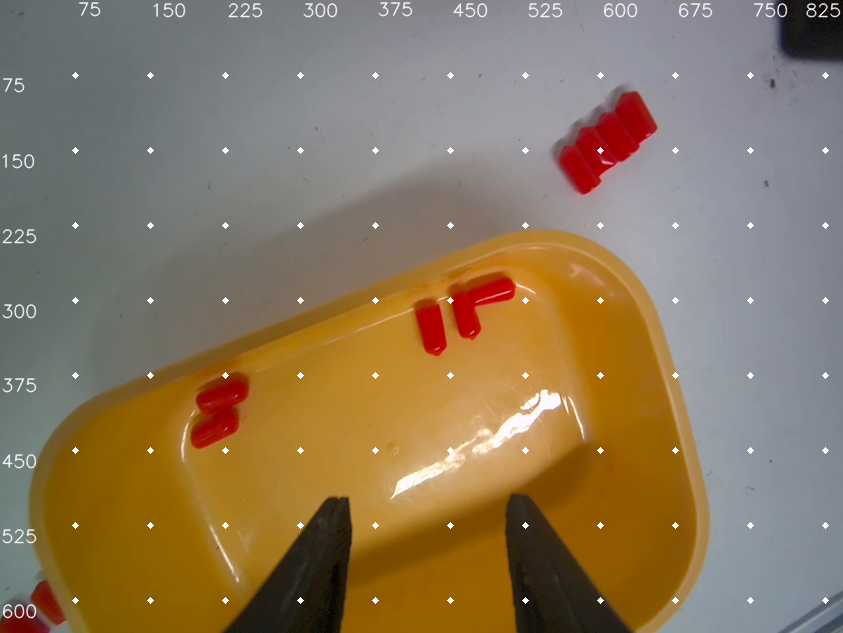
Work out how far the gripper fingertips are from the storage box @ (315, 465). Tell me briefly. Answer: Looks like 4.8 inches.
